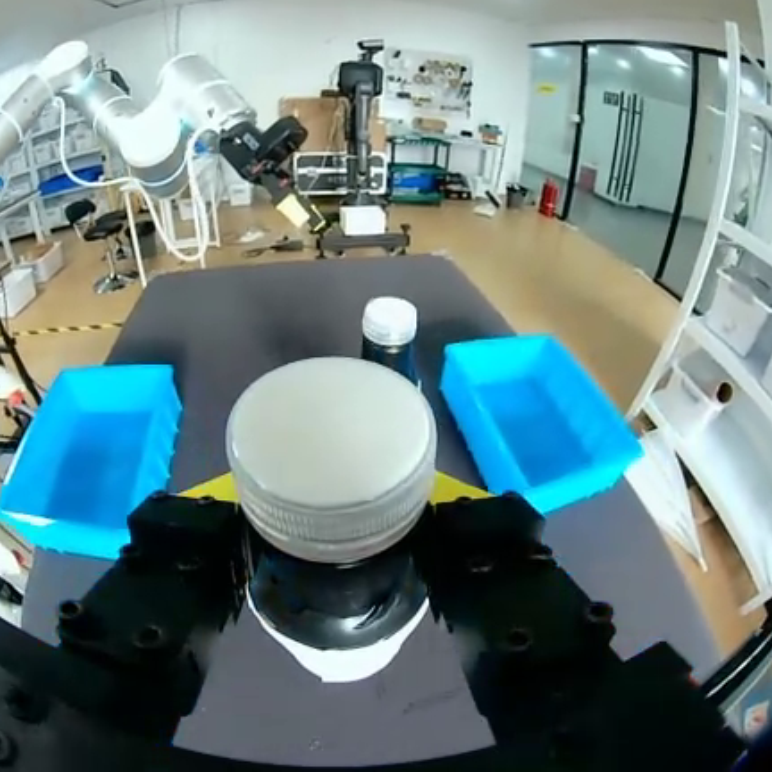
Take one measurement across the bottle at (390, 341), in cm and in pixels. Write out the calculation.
True size ≈ 3.7 cm
Opposite edges: (363, 343), (413, 341)
Apparent size = sqrt((413 - 363)^2 + (343 - 341)^2) = 50 px
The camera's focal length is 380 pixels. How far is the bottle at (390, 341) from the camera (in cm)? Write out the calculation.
Depth = focal length * true size / apparent size = 380 * 3.7 / 50 = 28.1 cm
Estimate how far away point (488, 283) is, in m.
2.48
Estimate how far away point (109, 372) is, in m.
0.39
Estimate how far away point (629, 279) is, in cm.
268.8
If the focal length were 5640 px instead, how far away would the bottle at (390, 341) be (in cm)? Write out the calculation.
Depth = focal length * true size / apparent size = 5640 * 3.7 / 50 = 417.4 cm
